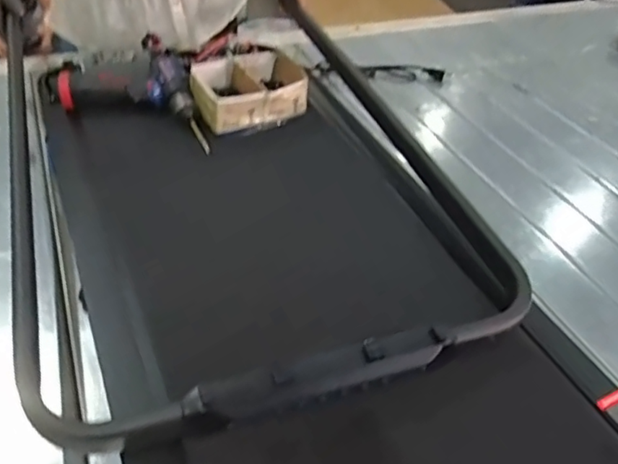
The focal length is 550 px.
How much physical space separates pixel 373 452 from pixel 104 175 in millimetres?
515

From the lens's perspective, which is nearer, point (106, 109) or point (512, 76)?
point (106, 109)

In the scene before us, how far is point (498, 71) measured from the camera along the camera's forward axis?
4.502 ft

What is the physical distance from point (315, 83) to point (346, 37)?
52.0 cm

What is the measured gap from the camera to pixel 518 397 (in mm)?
588

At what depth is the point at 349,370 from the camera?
1.755 feet

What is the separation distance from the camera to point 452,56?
1367mm

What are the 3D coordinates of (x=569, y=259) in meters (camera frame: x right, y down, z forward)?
(0.389, 0.041, 0.838)

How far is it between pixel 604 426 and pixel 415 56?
1078 mm

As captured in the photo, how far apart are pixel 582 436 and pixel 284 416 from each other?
0.295 meters

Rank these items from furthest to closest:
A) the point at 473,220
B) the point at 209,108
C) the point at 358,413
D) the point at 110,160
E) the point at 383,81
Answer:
the point at 383,81, the point at 209,108, the point at 110,160, the point at 473,220, the point at 358,413

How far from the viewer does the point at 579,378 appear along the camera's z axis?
60.1 centimetres

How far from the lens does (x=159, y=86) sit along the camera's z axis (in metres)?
0.914

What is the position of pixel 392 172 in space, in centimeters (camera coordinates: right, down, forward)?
(12.9, -9.2, 86.3)

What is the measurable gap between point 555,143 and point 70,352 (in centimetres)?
94.1

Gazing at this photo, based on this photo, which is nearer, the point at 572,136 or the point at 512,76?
the point at 572,136

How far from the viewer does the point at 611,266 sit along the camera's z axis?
840mm

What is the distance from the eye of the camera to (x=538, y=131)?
1.147 m

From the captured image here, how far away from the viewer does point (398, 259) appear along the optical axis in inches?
29.53

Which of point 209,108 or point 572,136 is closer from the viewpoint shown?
point 209,108

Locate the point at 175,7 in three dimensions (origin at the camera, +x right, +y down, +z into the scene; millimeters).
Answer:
(-296, -495, 1212)

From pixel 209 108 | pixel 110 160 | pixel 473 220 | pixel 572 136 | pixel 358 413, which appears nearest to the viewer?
pixel 358 413

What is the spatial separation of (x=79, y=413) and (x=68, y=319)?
133 mm
